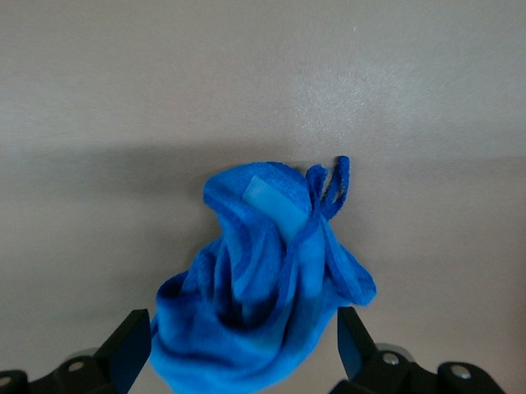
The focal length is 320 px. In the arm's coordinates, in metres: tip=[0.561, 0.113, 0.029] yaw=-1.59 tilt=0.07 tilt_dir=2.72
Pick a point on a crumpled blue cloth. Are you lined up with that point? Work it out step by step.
Crumpled blue cloth: at (263, 287)
Going straight down, the gripper lands at: (244, 313)
Gap right in the image ≈ 0.011 m
Gap up in the image ≈ 0.020 m
Image right, in the arm's axes = (cos(yaw), sin(yaw)) = (cos(-1.59), sin(-1.59)) = (-0.019, -1.000)
Image up, in the arm's axes = (-sin(yaw), cos(yaw)) = (1.000, -0.019)
Move = gap right × image right + gap up × image up = 0.011 × (-0.019, -1.000) + 0.020 × (1.000, -0.019) = (0.020, -0.011) m
Goal = tip + move = (0.561, 0.113) + (0.020, -0.011) = (0.581, 0.102) m
Distance to move = √(0.020² + (-0.011)²) = 0.023 m
Lined up (within 0.02 m)? 0.023 ≥ 0.02, so no
